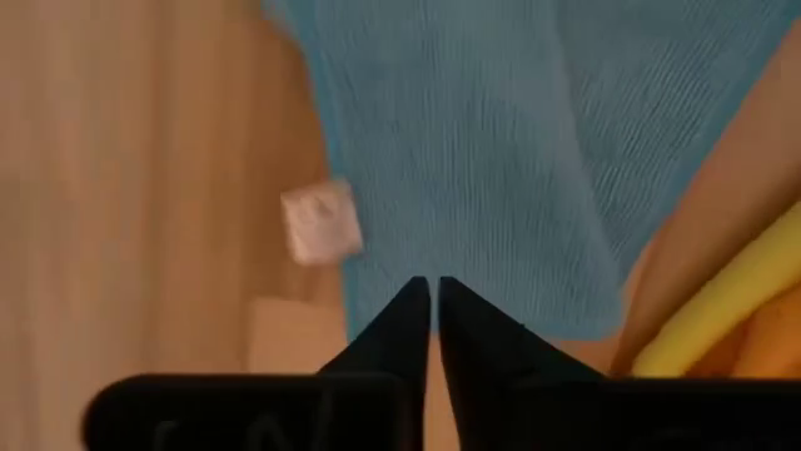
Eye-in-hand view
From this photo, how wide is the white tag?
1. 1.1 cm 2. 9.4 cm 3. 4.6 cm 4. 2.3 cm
4
